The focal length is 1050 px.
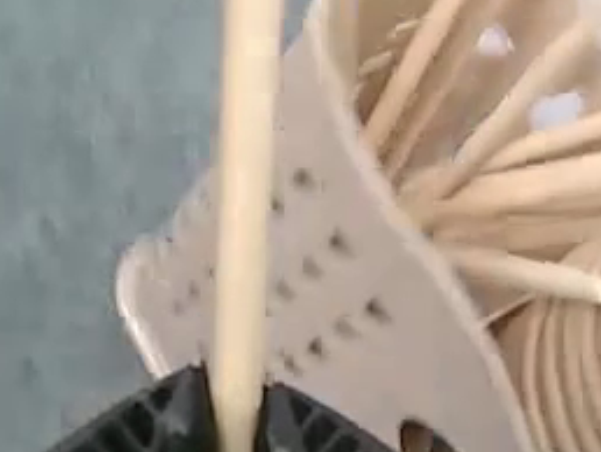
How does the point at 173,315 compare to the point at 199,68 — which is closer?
the point at 173,315

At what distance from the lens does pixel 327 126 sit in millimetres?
208

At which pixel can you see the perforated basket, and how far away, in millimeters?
(331, 278), 223 millimeters

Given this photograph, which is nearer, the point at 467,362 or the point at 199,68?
the point at 467,362

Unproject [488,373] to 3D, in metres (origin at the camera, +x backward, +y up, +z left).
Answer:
(-0.196, -0.028, -0.035)

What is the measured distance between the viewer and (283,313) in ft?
0.798

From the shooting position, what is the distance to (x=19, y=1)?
359mm

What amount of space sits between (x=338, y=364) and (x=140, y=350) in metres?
0.111

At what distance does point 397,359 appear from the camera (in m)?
0.217

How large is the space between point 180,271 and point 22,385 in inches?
2.55

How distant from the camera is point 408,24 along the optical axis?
0.256 m

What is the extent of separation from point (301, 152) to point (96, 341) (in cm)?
13.5

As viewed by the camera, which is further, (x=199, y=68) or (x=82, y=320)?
(x=199, y=68)

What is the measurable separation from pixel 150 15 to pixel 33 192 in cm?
8.5

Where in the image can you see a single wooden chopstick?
(250, 12)

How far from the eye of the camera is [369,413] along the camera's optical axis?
0.232 meters

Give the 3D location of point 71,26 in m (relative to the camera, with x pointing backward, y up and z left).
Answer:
(-0.363, 0.069, 0.079)

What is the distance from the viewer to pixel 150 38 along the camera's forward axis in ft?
1.233

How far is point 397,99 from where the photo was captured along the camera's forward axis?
0.840 ft
